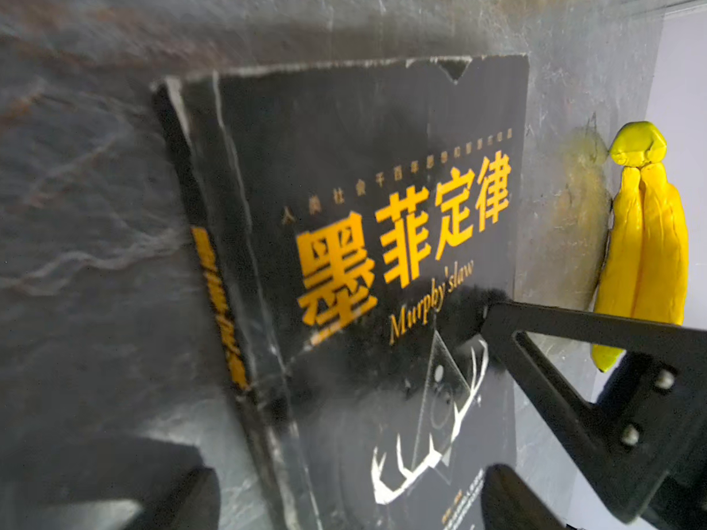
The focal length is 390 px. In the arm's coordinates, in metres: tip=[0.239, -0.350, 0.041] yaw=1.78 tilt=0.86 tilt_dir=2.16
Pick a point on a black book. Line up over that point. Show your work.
Black book: at (349, 168)
Spot straight below the gripper: (304, 469)
Error right in the image ≈ 0.012 m
Error up in the image ≈ 0.073 m
Image right, in the arm's axes = (cos(yaw), sin(yaw)) = (cos(1.78), sin(1.78)) = (-0.208, 0.978)
Image up, in the arm's axes = (-sin(yaw), cos(yaw)) = (-0.978, -0.208)
Move = error right * image right + error up * image up = 0.012 * (-0.208, 0.978) + 0.073 * (-0.978, -0.208) = (-0.074, -0.003) m
Goal = tip + move = (0.239, -0.350) + (-0.074, -0.003) = (0.165, -0.353) m
Length of the move = sqrt((-0.074)^2 + (-0.003)^2) = 0.074 m
Lined up to begin with (within 0.02 m)? 0.074 >= 0.02, so no
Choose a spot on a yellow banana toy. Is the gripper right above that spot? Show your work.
Yellow banana toy: at (644, 278)
Spot straight below the gripper: (304, 469)
Error right in the image ≈ 0.414 m
Error up in the image ≈ -0.008 m, ignoring height (the point only appears above the landing spot because of the viewpoint)
Image right, in the arm's axes = (cos(yaw), sin(yaw)) = (cos(1.78), sin(1.78)) = (-0.208, 0.978)
Image up, in the arm's axes = (-sin(yaw), cos(yaw)) = (-0.978, -0.208)
Move = error right * image right + error up * image up = 0.414 * (-0.208, 0.978) + (-0.008) * (-0.978, -0.208) = (-0.078, 0.407) m
Goal = tip + move = (0.239, -0.350) + (-0.078, 0.407) = (0.161, 0.057) m
Length of the move = sqrt((-0.078)^2 + 0.407^2) = 0.414 m
Lined up (within 0.02 m)? 0.414 >= 0.02, so no
